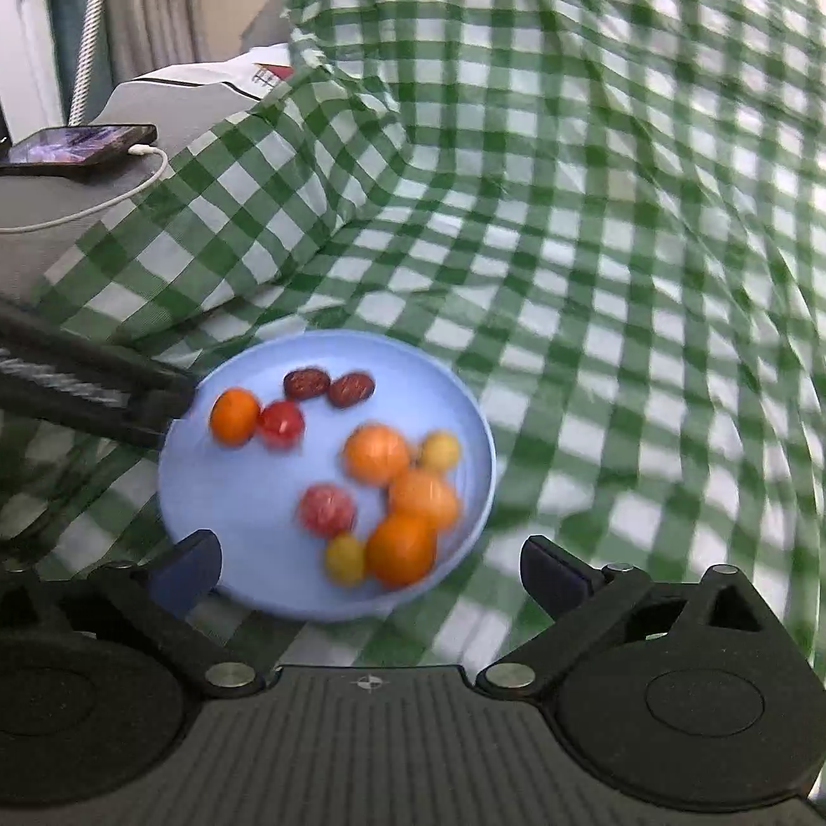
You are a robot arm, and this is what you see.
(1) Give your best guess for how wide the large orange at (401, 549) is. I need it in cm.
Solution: The large orange at (401, 549): about 3.5 centimetres.
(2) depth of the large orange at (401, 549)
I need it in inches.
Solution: I'd say 8.9 inches.
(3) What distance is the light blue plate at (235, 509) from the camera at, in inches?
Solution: I'd say 10.6 inches.
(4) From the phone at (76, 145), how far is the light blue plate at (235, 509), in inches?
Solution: 12.1 inches or so.
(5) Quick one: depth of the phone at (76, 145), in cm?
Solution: Looks like 27.0 centimetres.
